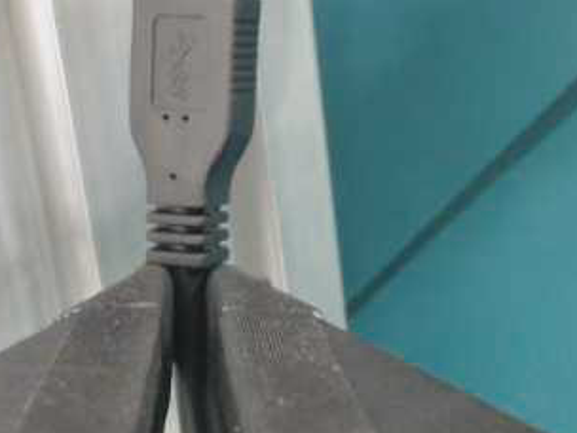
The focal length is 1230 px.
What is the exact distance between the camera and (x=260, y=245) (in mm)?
192

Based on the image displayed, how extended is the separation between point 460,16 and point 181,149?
108 millimetres

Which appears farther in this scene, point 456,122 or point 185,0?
point 456,122

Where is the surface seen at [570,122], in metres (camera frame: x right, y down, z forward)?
(0.055, -0.018, 0.250)

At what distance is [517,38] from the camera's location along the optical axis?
0.786ft

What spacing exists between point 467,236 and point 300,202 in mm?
62

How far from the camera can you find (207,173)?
138mm

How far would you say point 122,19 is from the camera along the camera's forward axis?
0.574 ft

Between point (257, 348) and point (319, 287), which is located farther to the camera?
point (319, 287)

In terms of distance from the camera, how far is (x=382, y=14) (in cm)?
22.5

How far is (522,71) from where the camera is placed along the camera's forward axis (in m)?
0.242

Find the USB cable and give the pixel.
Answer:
(192, 99)

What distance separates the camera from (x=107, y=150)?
17.7 cm

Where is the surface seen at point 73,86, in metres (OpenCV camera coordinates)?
(-0.030, -0.018, 0.173)

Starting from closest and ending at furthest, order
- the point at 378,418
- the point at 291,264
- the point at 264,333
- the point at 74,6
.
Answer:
the point at 378,418, the point at 264,333, the point at 74,6, the point at 291,264

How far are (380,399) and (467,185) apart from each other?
0.141m

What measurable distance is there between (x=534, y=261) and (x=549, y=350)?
0.021 metres

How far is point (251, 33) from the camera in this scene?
140 mm
